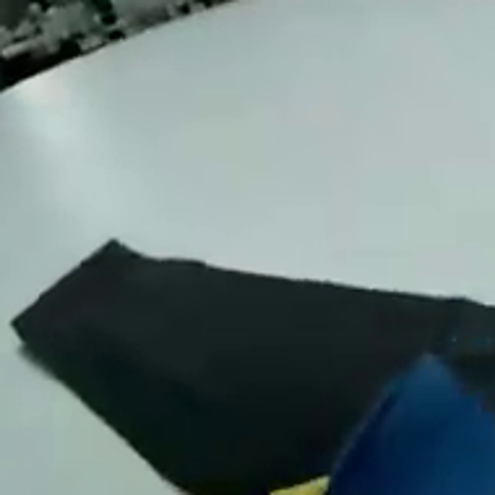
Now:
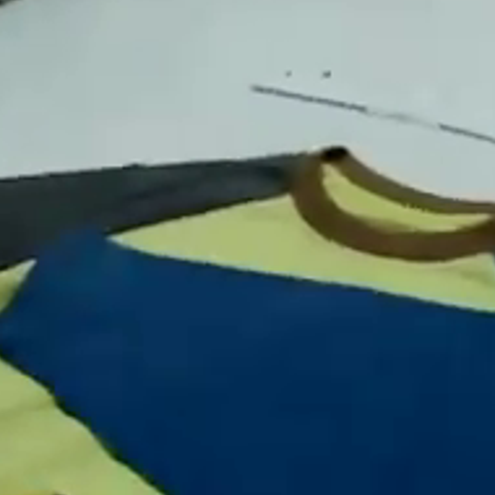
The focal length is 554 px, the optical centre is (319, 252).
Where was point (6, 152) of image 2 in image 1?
[232, 226]
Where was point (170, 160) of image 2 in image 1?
out of view
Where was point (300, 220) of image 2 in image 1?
out of view
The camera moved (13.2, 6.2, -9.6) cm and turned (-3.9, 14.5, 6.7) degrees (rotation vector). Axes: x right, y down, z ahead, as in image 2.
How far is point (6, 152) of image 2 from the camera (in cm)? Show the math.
Match in image 1: (232, 226)
Lens distortion: too large to triangulate
Depth ≈ 44.3 cm
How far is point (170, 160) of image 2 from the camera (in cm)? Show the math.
Match in image 1: out of view, so can't triangulate
Depth ≈ 36.8 cm
